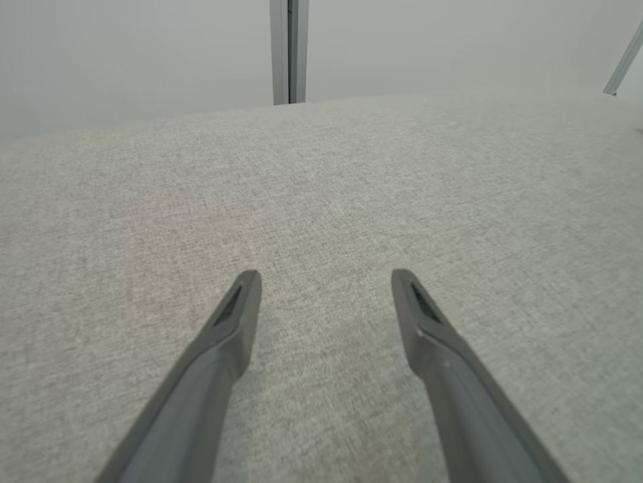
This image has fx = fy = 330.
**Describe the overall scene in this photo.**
Two gripper fingers reach in from the bottom edge over a wide, plain surface with a speckled, fabric-like texture. Behind it are pale, smooth panels with a metallic upright strip between them. The surface looks mostly bare.

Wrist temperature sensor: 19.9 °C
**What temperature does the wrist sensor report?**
19.9 °C

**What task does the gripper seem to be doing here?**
No clear task; it's held open and empty.

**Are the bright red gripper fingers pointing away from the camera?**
They point away, but they're grey, not red.

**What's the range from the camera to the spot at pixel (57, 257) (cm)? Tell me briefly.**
Somewhere near 13.4 cm.

